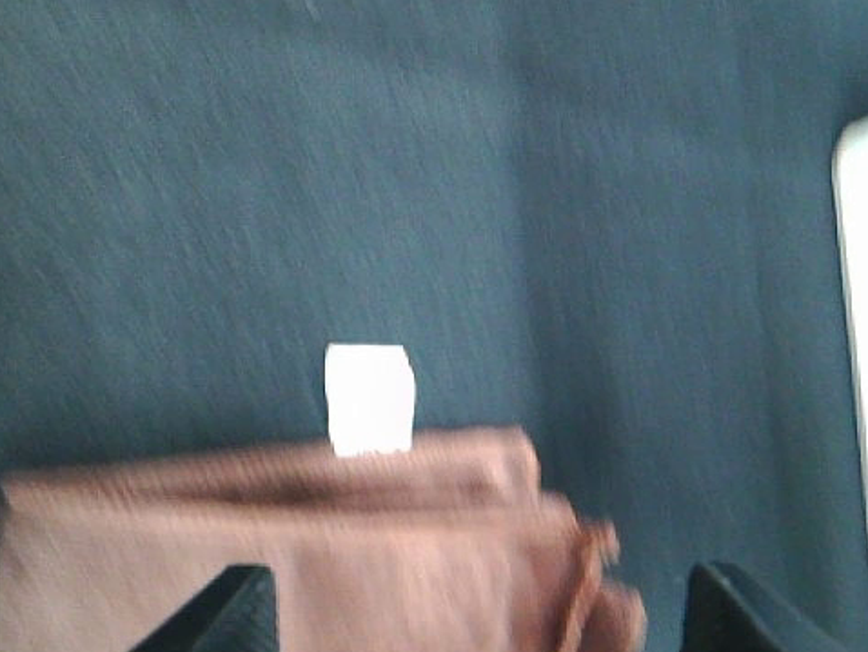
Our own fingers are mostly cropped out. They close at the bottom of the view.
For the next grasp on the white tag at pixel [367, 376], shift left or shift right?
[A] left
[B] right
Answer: [A]
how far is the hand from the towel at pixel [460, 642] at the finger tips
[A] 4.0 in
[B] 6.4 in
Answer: [B]
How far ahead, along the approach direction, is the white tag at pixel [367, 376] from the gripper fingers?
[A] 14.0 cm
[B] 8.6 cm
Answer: [A]
